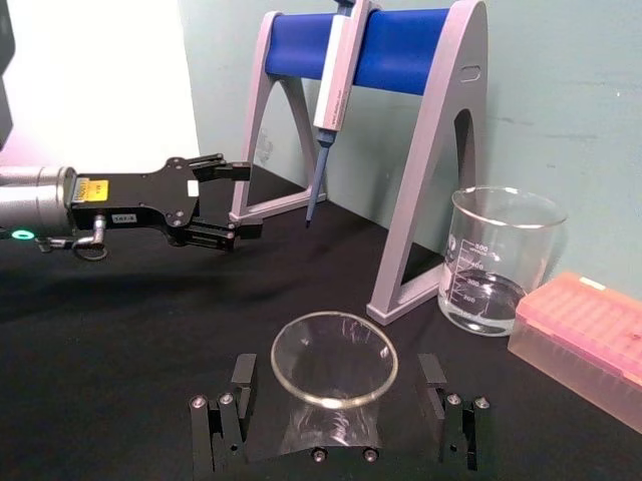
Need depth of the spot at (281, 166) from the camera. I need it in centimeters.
75.5
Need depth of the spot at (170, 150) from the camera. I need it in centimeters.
103.8
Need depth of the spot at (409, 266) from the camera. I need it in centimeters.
47.6
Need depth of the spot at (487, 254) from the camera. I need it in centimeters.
33.0
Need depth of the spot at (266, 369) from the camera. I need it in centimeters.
32.7
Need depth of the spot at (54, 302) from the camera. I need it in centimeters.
40.6
